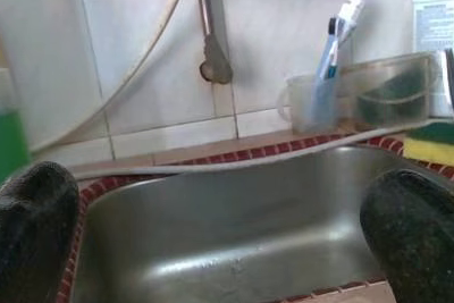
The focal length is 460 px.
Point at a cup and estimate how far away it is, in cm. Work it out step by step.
Location: (313, 102)
Edges: (278, 105), (336, 102)
Apparent span = √((336 - 278)² + (105 - 102)²) = 58 px
Real span ≈ 8.6 cm
Depth = focal length × real span / apparent span = 460 × 8.6 / 58 = 68.2 cm
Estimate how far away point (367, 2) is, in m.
0.69
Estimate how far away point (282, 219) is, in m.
0.65
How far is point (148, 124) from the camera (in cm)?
68.6
